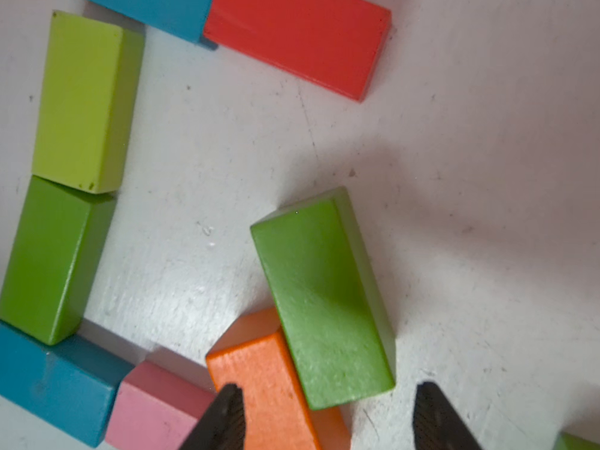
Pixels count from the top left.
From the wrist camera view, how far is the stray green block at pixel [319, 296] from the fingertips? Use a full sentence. The distance separating the stray green block at pixel [319, 296] from the fingertips is 3.6 cm.
